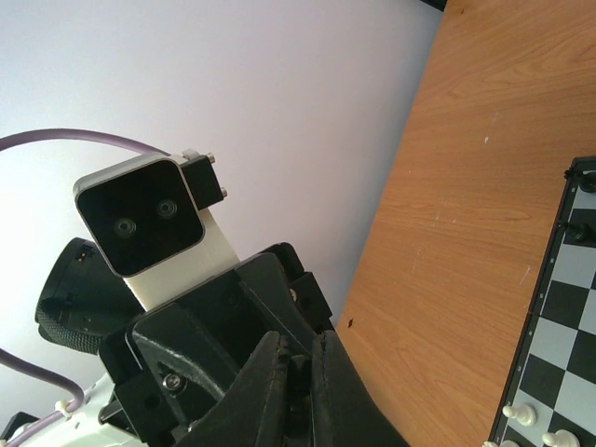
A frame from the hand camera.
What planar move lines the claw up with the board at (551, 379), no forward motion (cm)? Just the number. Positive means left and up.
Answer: (-19.5, -16.6)
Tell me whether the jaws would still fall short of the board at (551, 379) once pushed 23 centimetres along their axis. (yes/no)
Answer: no
